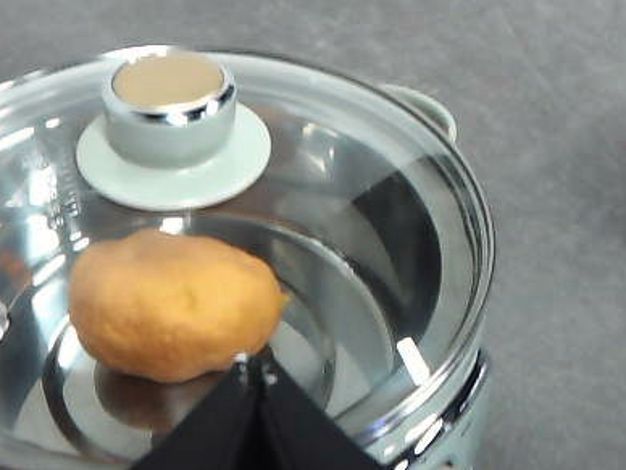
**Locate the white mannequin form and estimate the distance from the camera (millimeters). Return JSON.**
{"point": null, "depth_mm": null}

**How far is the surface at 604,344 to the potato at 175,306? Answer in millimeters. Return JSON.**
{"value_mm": 274}

